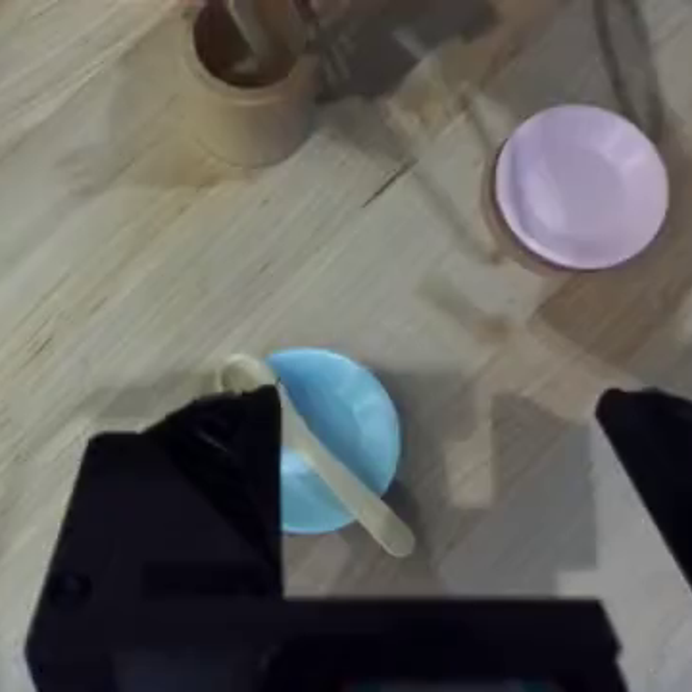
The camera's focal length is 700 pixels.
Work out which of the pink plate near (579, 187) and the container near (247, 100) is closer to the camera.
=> the container
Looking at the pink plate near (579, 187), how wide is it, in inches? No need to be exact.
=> around 3 inches
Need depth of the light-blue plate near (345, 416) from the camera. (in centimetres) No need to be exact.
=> around 31 centimetres
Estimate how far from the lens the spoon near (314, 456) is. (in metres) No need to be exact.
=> around 0.29 metres
